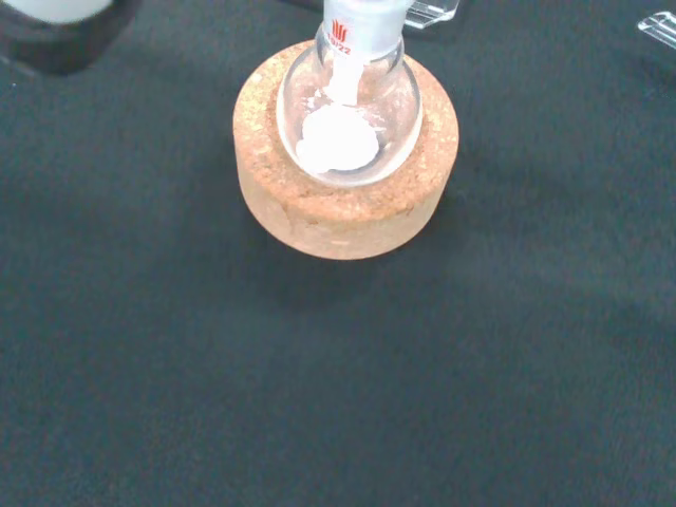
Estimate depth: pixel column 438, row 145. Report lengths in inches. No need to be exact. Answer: 9 inches
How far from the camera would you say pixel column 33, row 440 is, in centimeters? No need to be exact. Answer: 19 centimeters
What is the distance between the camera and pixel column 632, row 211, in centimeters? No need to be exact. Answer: 25 centimeters
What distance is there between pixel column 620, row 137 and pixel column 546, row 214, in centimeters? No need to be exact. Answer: 5 centimeters
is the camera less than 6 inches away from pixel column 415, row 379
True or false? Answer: false
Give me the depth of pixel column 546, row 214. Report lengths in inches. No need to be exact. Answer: 10 inches
